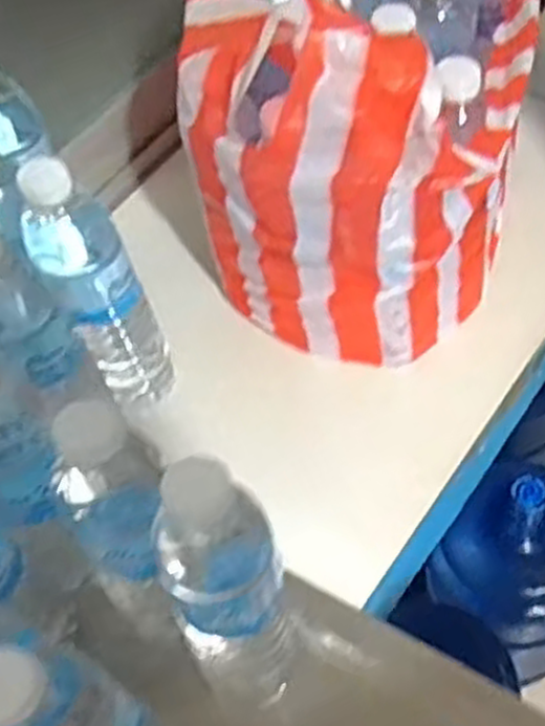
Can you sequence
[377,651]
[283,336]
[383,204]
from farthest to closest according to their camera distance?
[283,336], [383,204], [377,651]

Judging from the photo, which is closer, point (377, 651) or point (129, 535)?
point (129, 535)

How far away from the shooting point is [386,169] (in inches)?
22.09

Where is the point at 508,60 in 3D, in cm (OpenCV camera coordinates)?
(17.7, -21.7, 65.5)

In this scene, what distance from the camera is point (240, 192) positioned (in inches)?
24.57

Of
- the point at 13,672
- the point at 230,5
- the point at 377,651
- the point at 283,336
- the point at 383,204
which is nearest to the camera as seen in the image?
the point at 13,672

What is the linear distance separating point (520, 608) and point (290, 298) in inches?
24.74

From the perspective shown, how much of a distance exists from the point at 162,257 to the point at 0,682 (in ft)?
1.725

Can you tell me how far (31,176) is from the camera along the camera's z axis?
0.580 metres

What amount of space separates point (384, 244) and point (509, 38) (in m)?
0.201

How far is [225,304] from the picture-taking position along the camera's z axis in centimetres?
77.4

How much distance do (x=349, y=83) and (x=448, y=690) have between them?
37.3cm

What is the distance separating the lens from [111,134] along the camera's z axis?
0.867 m

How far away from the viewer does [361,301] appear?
0.648 metres

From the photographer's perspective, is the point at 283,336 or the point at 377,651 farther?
the point at 283,336

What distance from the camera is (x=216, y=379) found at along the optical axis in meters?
0.729

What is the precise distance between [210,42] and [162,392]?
25.9 centimetres

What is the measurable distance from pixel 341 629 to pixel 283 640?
0.134 feet

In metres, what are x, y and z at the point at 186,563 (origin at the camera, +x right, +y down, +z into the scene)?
(-0.042, 0.097, 0.401)

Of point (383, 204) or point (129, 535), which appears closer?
point (129, 535)

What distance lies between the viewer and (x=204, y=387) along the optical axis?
0.726m

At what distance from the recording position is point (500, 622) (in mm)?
1068

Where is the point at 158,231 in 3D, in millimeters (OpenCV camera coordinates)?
(-99, -113, 842)
